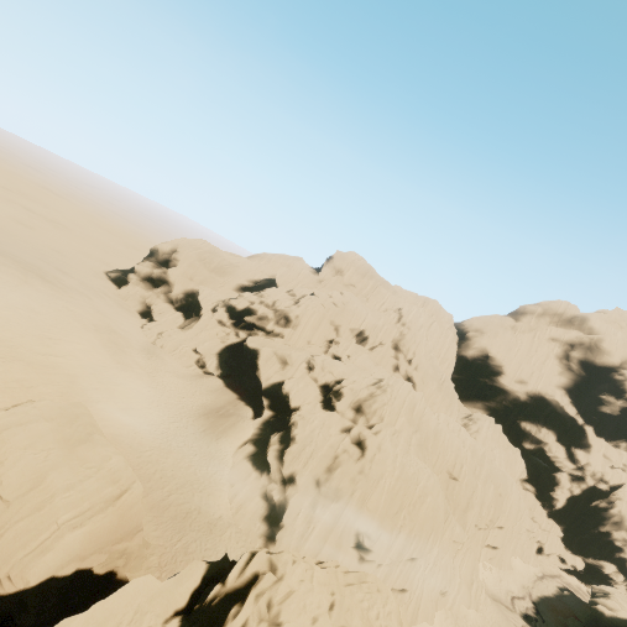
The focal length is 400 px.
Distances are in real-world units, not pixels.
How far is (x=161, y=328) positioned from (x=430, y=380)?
135ft

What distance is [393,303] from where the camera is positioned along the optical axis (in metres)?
68.6

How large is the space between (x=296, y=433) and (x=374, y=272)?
1728 inches

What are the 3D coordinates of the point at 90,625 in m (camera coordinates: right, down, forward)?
(-5.97, 8.35, 10.29)

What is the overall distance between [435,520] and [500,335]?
52.4 metres

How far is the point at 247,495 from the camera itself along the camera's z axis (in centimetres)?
3199

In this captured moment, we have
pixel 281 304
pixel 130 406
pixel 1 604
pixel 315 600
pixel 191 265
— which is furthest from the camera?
pixel 191 265

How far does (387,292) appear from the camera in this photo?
70.5 metres

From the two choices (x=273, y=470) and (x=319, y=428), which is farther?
(x=319, y=428)

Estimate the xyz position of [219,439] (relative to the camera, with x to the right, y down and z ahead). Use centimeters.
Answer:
(-902, 1204, 3726)

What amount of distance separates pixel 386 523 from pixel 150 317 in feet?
159

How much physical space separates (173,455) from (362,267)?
49.2 metres

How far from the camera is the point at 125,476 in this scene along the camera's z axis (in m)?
21.8

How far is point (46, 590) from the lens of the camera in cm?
1614

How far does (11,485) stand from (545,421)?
249 feet

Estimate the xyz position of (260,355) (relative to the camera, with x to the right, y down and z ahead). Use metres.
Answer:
(-6.95, 5.46, 50.71)

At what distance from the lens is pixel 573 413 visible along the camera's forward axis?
221 ft

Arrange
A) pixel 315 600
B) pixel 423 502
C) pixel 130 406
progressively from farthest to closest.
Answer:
pixel 130 406 > pixel 423 502 > pixel 315 600

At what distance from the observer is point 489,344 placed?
2972 inches

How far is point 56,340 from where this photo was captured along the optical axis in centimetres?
3423

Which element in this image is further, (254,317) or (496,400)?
(496,400)

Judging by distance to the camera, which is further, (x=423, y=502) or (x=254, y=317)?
(x=254, y=317)

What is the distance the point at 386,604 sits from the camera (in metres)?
14.0
